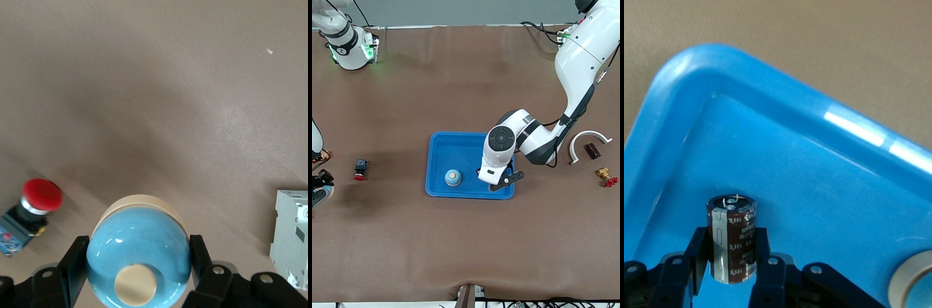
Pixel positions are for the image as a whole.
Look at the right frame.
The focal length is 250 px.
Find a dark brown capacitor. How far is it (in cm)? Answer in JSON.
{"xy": [732, 222], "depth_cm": 13.9}
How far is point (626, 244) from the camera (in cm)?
16.5
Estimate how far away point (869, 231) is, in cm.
17.2
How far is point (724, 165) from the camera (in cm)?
16.7
